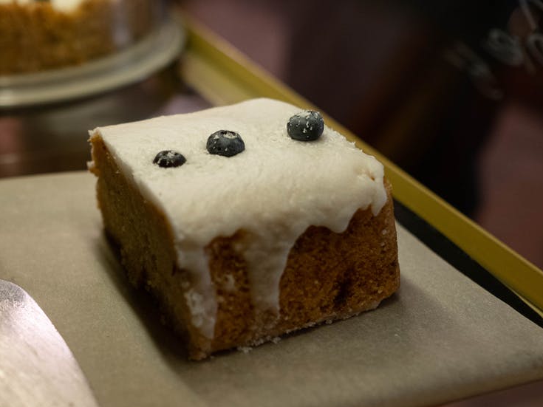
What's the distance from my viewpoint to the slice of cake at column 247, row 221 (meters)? The z-distance from the camera to the slice of cake at column 247, row 221 is 0.535 metres.
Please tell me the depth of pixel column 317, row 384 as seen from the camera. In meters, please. Pixel column 317, row 384 lies at roughly 0.520 metres from the camera.
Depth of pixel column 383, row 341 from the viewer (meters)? The estimated depth of pixel column 383, row 341 from the camera is 0.552 metres.
